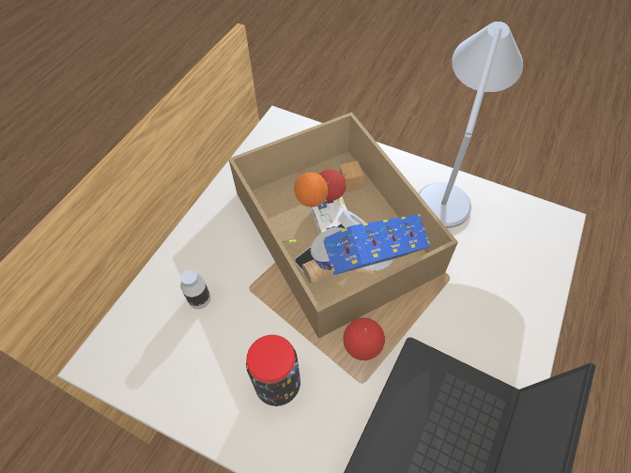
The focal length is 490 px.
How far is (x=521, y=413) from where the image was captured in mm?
801

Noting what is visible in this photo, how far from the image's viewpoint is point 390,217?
108.3cm

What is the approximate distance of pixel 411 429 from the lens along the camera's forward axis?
32.54 inches

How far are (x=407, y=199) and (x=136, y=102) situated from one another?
1809 millimetres

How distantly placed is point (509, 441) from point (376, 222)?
1.392ft

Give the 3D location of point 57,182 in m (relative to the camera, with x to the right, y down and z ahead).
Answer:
(-1.084, -0.228, 2.105)

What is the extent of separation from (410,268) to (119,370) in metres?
0.566

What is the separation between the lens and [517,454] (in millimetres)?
741

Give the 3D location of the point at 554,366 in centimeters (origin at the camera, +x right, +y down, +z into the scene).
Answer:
(81.8, 44.4, 162.1)

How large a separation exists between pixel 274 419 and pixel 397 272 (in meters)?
0.336

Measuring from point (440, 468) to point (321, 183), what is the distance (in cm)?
55.9

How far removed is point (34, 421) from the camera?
5.143ft

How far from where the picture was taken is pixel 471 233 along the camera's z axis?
1.060 m

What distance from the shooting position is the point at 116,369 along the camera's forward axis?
910 mm

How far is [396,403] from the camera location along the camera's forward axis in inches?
33.51

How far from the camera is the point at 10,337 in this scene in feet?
2.781

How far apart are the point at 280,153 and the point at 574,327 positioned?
4.210ft

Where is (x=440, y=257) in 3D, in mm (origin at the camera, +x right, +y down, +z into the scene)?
(242, 40, 923)
